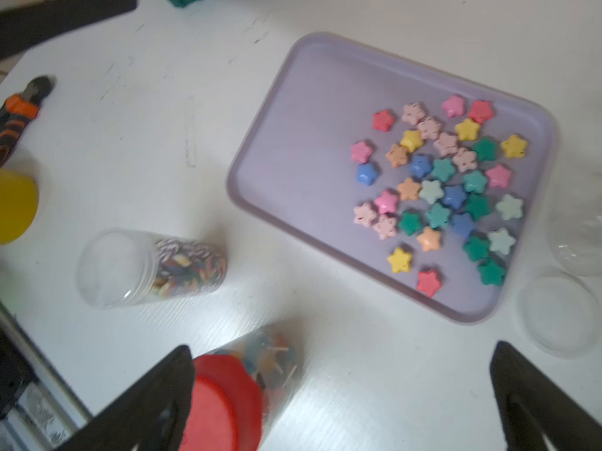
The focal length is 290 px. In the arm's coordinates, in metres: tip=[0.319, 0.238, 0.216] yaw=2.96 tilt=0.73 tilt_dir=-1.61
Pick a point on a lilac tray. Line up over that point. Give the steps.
Lilac tray: pixel (292, 182)
Where the gripper would land: (363, 305)
Offset right in the image: about -0.078 m
Offset up in the image: about 0.123 m
Image right, in the arm's axes = (cos(yaw), sin(yaw)) = (cos(2.96), sin(2.96)) = (-0.984, 0.181)
Image up, in the arm's axes = (-sin(yaw), cos(yaw)) = (-0.181, -0.984)
Move = offset right * image right + offset up * image up = -0.078 * (-0.984, 0.181) + 0.123 * (-0.181, -0.984) = (0.054, -0.135) m
New position = tip + move = (0.319, 0.238) + (0.054, -0.135) = (0.373, 0.103) m
Length of the move = sqrt(0.054^2 + (-0.135)^2) = 0.145 m
Already lined up (within 0.02 m)? 0.145 >= 0.02, so no
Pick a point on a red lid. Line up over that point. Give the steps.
Red lid: pixel (222, 435)
Where the gripper would land: (363, 305)
Offset right in the image: about -0.079 m
Offset up in the image: about -0.058 m
Image right, in the arm's axes = (cos(yaw), sin(yaw)) = (cos(2.96), sin(2.96)) = (-0.984, 0.181)
Image up, in the arm's axes = (-sin(yaw), cos(yaw)) = (-0.181, -0.984)
Move = offset right * image right + offset up * image up = -0.079 * (-0.984, 0.181) + (-0.058) * (-0.181, -0.984) = (0.088, 0.043) m
New position = tip + move = (0.319, 0.238) + (0.088, 0.043) = (0.407, 0.281) m
Length of the move = sqrt(0.088^2 + 0.043^2) = 0.098 m
Already lined up (within 0.02 m)? 0.098 >= 0.02, so no
